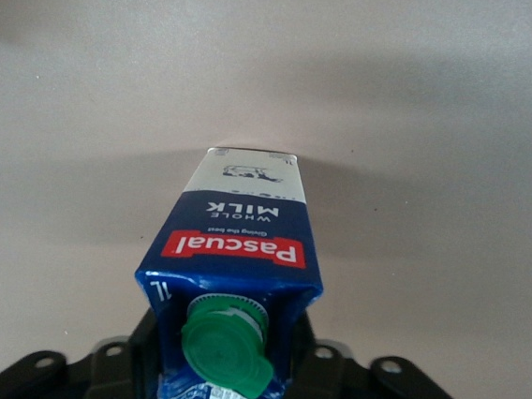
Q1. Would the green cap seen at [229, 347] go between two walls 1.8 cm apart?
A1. nope

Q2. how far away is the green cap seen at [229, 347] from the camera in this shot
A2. 12.0 cm

